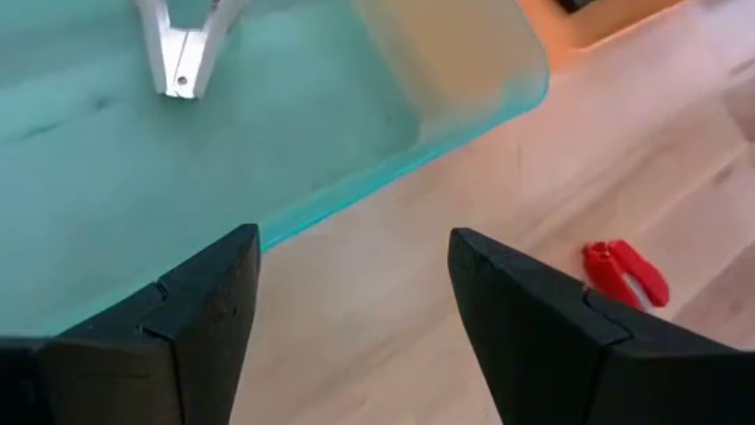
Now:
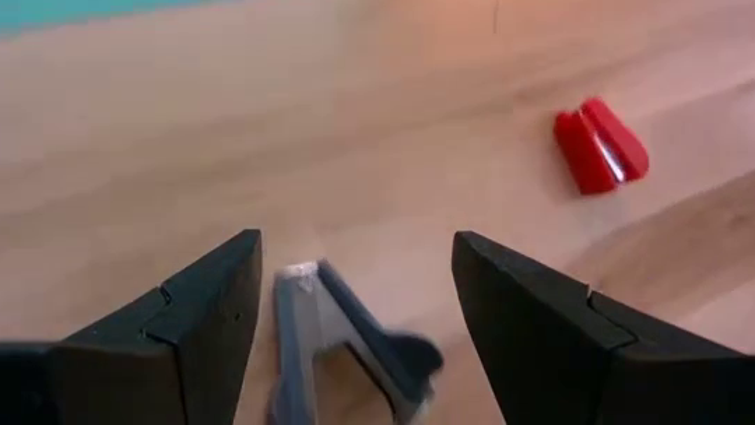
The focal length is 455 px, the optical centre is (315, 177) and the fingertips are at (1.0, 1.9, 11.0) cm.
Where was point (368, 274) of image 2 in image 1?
out of view
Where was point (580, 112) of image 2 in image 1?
[609, 251]
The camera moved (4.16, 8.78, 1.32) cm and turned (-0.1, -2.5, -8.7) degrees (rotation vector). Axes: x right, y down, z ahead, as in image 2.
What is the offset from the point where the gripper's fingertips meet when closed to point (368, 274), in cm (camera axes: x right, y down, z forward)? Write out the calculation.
Match in image 1: out of view, so can't triangulate
Depth by eye ≈ 17.1 cm
Right of the camera = (x − centre x) × depth ÷ focal length = (368 − 315) × 17.1 ÷ 455 = 2.0 cm
Down from the camera = (y − centre y) × depth ÷ focal length = (274 − 177) × 17.1 ÷ 455 = 3.6 cm
Offset = (right, down, depth) − fingertips = (2.0, 3.6, 17.1) − (1.0, 1.9, 11.0) = (1.0, 1.7, 6.1) cm
Between the fingers? no
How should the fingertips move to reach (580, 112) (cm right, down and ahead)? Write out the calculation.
Match in image 1: (609, 251)
Lens distortion: small
With the camera's turn undone = (609, 251) rotated by (0.1, 2.5, 8.7) degrees = (623, 299)
Disparity in y = 299 − 112 = 187 px
Pixels from centre = 299 − 177 = 122 px
Depth = (focal length × move down − pixels from centre × move ahead) ÷ disparity = (455 × 8.78 − 122 × 1.32) ÷ 187 = (3994.9 − 161.04) ÷ 187 = 3833.86 ÷ 187 = 20.5 cm
Right of the camera ≈ 12.1 cm
Down from the camera ≈ -3.0 cm
Offset = (right, down, depth) − fingertips = (12.1, -3.0, 20.5) − (1.0, 1.9, 11.0) = (11.1, -4.9, 9.5) cm
Between the fingers? no
